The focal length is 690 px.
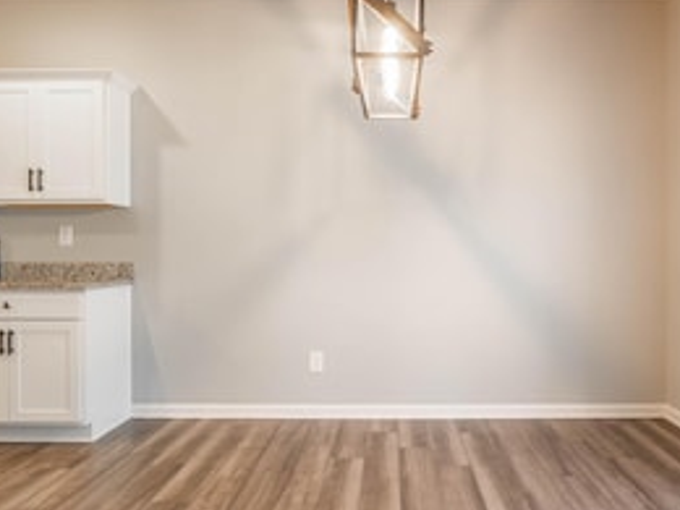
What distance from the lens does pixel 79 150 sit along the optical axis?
14.4 feet

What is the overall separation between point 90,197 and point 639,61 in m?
3.57

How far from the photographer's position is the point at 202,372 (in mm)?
4610

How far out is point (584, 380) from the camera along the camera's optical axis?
4.37m

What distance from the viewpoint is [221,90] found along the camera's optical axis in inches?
185

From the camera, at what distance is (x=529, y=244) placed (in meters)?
4.46

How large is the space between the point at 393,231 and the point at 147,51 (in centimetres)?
197

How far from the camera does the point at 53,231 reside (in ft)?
15.4

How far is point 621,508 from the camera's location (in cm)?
267

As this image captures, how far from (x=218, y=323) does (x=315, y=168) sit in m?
1.19

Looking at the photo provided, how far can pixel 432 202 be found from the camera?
453 centimetres

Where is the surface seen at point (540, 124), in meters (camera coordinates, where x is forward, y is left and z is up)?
(4.51, -1.33, 0.84)

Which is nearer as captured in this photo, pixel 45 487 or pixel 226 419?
pixel 45 487

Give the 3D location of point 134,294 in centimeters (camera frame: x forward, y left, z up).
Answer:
(467, 131, -28)

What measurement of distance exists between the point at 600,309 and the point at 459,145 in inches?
56.0

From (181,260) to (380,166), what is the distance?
4.71 feet

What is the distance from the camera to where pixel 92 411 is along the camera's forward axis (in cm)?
412

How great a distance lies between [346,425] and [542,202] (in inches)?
75.7

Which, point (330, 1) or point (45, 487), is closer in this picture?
point (45, 487)

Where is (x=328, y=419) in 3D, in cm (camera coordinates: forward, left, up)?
(446, 6, -109)

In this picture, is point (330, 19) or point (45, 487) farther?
point (330, 19)
